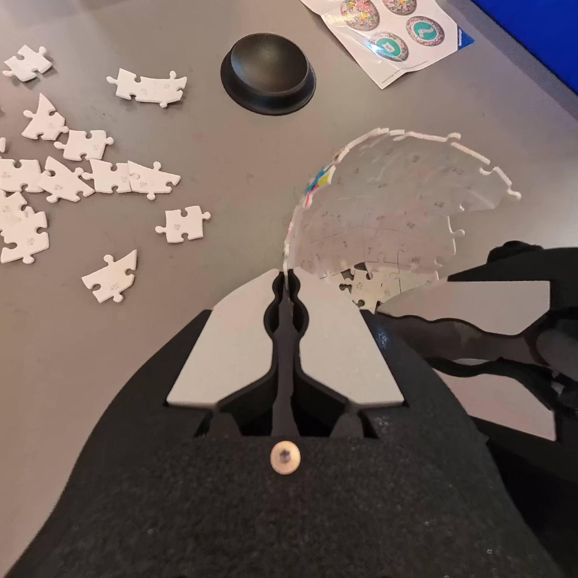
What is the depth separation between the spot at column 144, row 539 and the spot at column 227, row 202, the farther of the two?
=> 162 millimetres
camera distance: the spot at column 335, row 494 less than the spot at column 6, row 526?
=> Yes
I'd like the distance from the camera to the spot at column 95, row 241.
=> 182 millimetres
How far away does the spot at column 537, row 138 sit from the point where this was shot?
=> 255 millimetres
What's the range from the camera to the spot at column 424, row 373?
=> 70 millimetres
